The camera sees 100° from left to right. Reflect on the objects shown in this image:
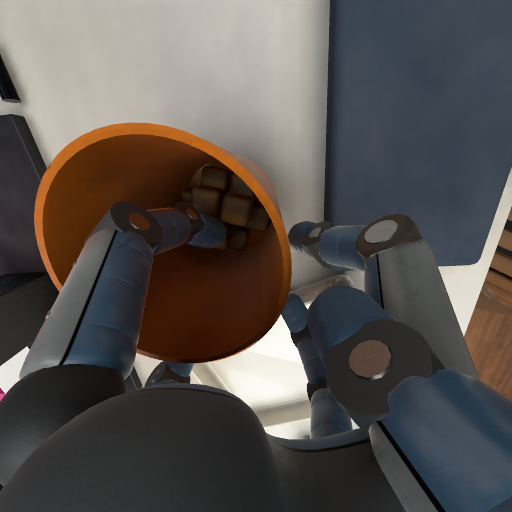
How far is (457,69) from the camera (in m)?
0.14

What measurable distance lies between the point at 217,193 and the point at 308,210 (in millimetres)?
93

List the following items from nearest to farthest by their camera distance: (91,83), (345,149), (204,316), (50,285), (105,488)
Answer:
(105,488), (204,316), (345,149), (91,83), (50,285)

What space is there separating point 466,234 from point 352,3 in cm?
18.1

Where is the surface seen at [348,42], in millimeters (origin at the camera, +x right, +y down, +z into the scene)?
(58, -134, 135)

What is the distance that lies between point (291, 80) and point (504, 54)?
13.0 cm

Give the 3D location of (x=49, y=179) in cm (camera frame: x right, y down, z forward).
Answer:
(-7.0, -2.6, 7.3)

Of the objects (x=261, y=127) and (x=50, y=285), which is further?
(x=50, y=285)

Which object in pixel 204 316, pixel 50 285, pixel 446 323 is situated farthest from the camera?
pixel 50 285

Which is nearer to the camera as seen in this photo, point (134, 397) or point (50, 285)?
point (134, 397)

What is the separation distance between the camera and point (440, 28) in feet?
0.42

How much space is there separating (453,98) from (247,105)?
143mm

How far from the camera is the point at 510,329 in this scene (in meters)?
1.08

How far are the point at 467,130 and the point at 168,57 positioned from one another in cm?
22.6

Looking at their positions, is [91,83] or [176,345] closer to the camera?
[176,345]

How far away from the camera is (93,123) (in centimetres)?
19.3

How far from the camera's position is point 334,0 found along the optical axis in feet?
0.44

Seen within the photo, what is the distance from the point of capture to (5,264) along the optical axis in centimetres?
25.0

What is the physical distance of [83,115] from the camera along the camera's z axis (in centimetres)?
19.1

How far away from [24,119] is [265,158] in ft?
0.72

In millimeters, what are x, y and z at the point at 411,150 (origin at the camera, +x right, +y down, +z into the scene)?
(112, -76, 155)

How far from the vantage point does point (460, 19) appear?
127 mm

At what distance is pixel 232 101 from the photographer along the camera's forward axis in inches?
7.00
